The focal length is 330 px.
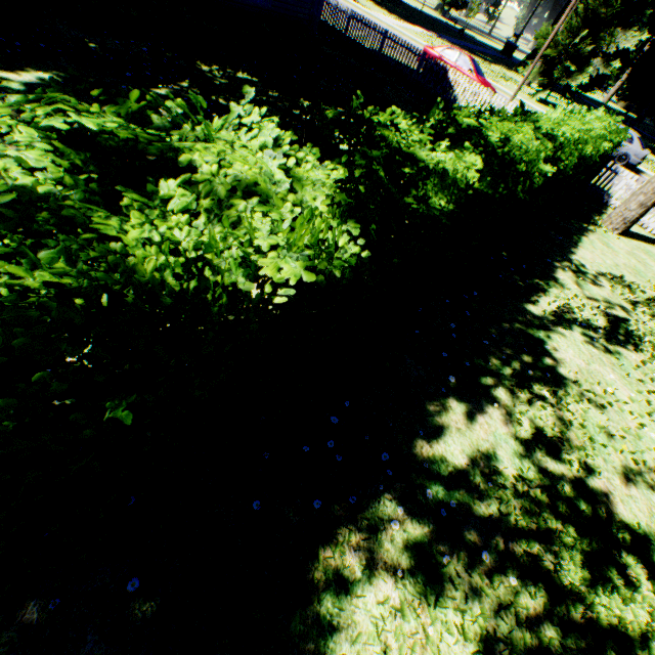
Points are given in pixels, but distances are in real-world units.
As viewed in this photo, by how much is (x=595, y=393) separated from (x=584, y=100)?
63904 mm

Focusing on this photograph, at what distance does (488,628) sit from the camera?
285cm

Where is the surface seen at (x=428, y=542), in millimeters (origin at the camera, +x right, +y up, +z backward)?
(983, -2101, -3193)

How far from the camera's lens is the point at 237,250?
1682mm

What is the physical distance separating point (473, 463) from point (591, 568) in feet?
4.92

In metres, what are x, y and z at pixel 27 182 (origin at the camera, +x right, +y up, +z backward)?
(-1.15, 0.56, -1.26)

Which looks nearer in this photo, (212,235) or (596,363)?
(212,235)

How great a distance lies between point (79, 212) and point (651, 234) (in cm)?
1830

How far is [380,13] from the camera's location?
33.4 m

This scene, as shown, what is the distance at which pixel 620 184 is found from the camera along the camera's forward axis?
1291 centimetres

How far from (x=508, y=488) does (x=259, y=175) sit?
163 inches

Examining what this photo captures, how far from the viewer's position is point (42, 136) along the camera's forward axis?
1.55 m

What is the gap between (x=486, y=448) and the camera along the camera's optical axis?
410 cm

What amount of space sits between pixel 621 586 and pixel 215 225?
209 inches

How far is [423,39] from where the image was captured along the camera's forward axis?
31141 mm

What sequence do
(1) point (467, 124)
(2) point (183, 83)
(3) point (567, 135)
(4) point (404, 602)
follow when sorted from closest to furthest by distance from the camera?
(4) point (404, 602), (1) point (467, 124), (3) point (567, 135), (2) point (183, 83)

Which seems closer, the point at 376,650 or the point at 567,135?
the point at 376,650

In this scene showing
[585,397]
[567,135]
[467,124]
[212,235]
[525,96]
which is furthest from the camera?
[525,96]

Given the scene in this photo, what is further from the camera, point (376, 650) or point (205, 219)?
point (376, 650)

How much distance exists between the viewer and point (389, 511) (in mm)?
3266

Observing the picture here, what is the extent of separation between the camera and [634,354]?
22.0ft

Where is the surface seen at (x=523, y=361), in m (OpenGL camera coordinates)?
(3.24, -0.57, -5.42)

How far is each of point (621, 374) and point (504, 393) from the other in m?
3.18
